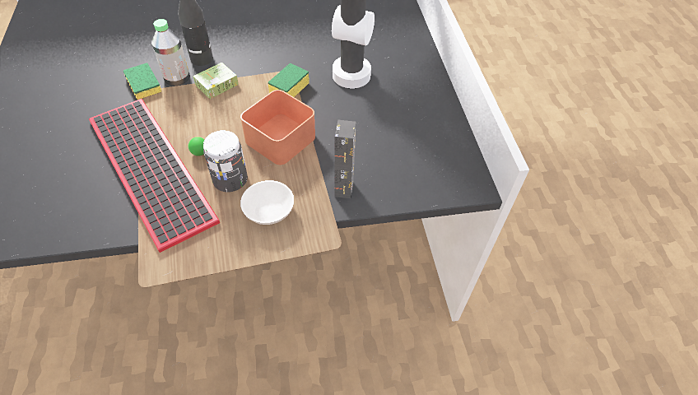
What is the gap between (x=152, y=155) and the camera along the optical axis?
113.7cm

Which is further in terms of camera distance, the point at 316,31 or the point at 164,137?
the point at 316,31

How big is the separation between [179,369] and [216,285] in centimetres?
27.5

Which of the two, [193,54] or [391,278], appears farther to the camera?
[391,278]

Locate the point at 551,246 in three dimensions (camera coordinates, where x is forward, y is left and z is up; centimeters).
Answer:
(175.2, -69.4, -16.8)

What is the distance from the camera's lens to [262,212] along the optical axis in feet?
3.489

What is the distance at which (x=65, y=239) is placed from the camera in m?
1.020

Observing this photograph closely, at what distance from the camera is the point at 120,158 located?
44.39 inches

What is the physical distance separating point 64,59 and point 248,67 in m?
0.489

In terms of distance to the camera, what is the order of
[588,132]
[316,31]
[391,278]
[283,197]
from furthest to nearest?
[588,132] > [391,278] > [316,31] > [283,197]

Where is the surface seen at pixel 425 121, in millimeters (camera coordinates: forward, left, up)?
(1247, -186, 186)

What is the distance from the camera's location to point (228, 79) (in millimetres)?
1275

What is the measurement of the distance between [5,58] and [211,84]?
586 millimetres

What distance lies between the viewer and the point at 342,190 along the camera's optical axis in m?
1.079

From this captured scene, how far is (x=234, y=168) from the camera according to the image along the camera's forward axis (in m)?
1.044

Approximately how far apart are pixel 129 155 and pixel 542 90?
177.8 cm

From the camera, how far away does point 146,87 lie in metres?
1.257

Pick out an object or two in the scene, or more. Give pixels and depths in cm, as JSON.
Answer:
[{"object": "bottle", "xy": [169, 54], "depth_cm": 123.1}, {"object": "box", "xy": [344, 158], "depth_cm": 99.7}]
